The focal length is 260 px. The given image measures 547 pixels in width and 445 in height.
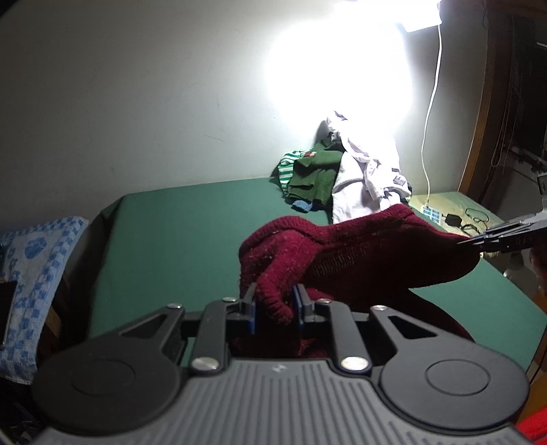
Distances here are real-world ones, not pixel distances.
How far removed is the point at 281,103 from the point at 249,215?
0.34 metres

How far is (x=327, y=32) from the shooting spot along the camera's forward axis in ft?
1.94

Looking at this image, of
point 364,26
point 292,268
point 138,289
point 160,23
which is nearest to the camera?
point 292,268

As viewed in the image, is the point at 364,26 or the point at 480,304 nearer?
the point at 480,304

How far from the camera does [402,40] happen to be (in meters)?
0.68

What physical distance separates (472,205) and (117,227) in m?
1.51

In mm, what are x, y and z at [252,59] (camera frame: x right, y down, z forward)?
(-74, -436, 567)

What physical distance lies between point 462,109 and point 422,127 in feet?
1.19

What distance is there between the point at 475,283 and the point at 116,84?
0.91 metres

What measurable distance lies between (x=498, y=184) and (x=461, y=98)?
83.6 centimetres

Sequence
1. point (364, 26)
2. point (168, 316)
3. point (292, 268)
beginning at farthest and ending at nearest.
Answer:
point (364, 26) → point (292, 268) → point (168, 316)

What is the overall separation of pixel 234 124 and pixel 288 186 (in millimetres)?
221

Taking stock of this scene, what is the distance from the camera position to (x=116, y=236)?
17.62 inches

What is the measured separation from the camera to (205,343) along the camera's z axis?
70 mm

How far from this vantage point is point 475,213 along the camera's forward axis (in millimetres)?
1002

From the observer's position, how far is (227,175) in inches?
27.87

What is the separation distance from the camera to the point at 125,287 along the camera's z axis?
34.0 centimetres

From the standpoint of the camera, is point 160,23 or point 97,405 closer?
point 97,405

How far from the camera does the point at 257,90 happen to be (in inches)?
24.38

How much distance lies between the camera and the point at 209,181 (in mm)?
693

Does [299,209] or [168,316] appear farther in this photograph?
[299,209]

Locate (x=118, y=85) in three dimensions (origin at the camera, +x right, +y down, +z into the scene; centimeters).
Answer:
(-39.0, -33.6, 45.7)

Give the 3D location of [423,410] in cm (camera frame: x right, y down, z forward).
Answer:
(3.0, 3.9, 3.7)
